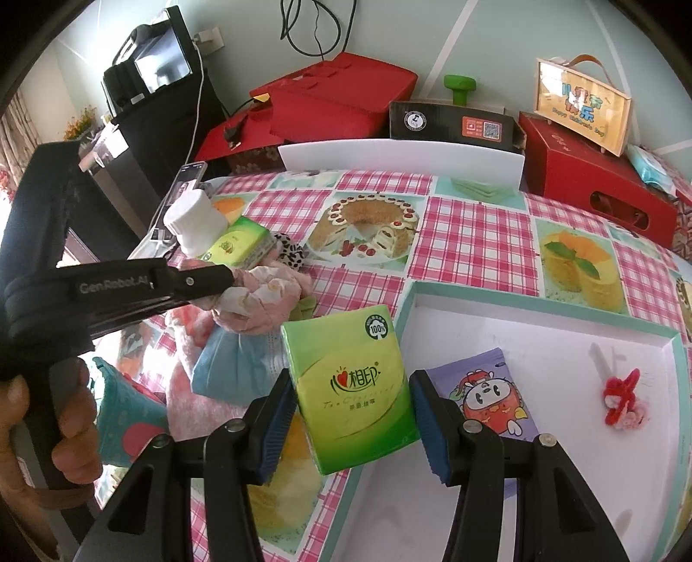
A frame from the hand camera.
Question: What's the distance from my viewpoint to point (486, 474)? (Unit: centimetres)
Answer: 5.3

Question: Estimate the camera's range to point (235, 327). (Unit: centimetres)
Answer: 16.6

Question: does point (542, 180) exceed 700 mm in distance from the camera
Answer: No

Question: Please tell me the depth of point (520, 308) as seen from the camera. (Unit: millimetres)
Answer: 168

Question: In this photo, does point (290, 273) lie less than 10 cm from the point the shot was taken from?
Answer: No

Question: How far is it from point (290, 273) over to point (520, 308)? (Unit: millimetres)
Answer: 180

